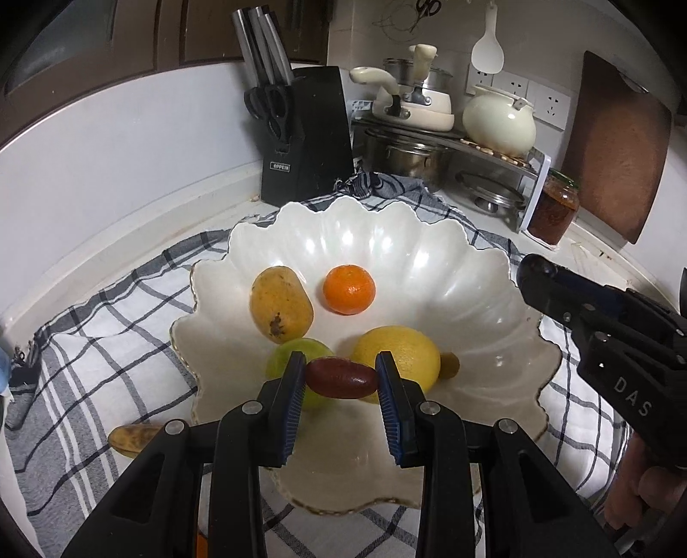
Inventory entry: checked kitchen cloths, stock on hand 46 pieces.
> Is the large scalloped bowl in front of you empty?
No, there is fruit in it.
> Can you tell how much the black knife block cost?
I can't tell its price.
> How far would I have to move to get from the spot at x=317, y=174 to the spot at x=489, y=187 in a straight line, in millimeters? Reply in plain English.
roughly 371 mm
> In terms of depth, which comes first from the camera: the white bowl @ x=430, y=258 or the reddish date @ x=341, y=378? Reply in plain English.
It looks like the reddish date is nearer.
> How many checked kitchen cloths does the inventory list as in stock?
46 pieces.
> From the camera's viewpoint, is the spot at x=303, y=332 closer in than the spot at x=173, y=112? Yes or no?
yes
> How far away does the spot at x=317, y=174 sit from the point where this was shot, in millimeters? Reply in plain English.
The depth is 387 mm.
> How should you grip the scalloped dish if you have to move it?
Gently and level, avoiding knocks to its rim.
